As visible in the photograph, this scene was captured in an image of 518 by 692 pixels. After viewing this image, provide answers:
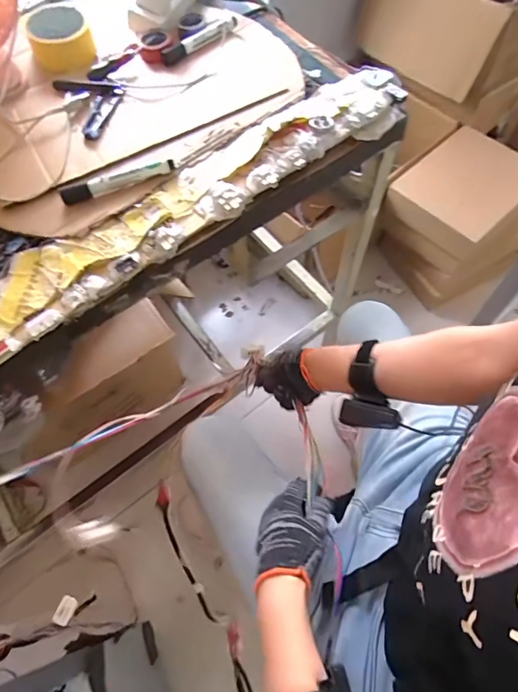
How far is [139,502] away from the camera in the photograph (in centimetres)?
107.8

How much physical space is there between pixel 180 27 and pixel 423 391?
0.604m

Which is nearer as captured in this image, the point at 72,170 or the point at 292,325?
the point at 72,170

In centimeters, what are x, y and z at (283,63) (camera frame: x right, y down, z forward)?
(3.4, -38.7, 58.2)

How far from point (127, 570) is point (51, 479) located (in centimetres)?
31.3

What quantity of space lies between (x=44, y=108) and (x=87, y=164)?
13.4 cm

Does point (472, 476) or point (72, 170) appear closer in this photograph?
point (472, 476)

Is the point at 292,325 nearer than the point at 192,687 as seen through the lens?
No

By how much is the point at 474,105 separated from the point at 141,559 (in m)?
1.529

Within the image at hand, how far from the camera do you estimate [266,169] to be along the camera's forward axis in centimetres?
48.6

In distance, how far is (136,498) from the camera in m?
1.074

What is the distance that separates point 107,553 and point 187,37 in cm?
108.2

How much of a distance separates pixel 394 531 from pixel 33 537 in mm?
777

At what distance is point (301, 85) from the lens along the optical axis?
22.40 inches

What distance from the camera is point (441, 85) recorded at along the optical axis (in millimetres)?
1354

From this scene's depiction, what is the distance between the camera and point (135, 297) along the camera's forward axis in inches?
19.36

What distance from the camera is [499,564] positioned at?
212mm

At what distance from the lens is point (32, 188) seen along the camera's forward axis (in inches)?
19.52

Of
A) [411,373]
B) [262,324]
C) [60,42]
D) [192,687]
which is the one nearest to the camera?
[411,373]

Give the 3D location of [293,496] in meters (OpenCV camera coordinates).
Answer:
(0.039, 0.170, 0.480)

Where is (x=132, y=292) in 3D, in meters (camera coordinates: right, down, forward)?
(-0.145, -0.061, 0.485)

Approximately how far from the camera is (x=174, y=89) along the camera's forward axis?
565 millimetres

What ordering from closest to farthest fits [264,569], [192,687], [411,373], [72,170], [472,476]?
[472,476] < [264,569] < [411,373] < [72,170] < [192,687]
